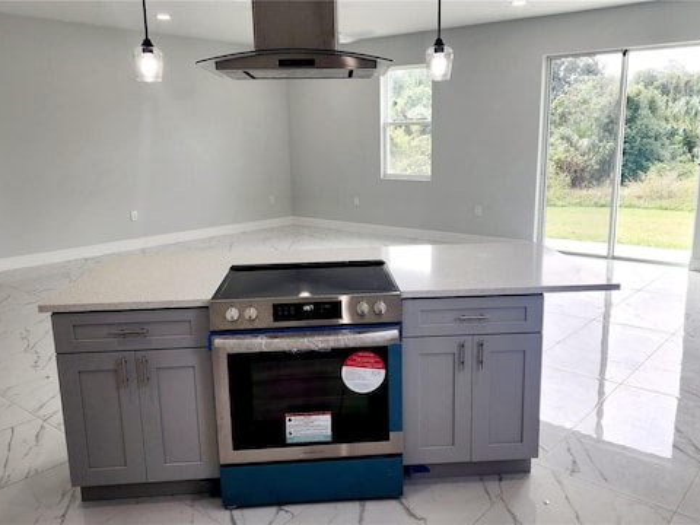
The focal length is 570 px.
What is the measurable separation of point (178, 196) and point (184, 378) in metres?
5.72

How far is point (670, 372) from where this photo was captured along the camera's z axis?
3192 millimetres

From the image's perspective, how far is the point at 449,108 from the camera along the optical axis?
22.6 feet

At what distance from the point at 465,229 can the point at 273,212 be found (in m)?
3.00

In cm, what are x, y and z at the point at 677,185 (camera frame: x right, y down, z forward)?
(324, -76, 557)

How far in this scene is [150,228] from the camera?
718 centimetres

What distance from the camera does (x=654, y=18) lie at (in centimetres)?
539

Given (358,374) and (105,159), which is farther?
(105,159)

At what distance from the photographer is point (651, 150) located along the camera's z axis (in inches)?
223

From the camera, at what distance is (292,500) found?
210cm

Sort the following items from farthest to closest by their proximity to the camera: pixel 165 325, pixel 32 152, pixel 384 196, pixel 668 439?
pixel 384 196 > pixel 32 152 > pixel 668 439 > pixel 165 325

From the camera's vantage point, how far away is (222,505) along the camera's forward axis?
2118mm

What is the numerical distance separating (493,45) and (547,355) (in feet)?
13.9

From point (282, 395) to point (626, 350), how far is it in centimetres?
249

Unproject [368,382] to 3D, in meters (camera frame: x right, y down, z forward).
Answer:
(0.07, 0.43, 2.01)

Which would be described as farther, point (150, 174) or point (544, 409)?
point (150, 174)

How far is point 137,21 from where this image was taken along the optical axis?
242 inches

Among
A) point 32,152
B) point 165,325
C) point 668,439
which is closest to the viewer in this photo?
point 165,325

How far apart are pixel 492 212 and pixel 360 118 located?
2.25 metres

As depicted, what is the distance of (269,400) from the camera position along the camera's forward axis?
2021 millimetres

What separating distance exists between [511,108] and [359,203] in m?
2.48

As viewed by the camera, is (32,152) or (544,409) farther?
(32,152)

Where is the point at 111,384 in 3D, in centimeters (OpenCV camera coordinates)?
(-84, 43, 202)
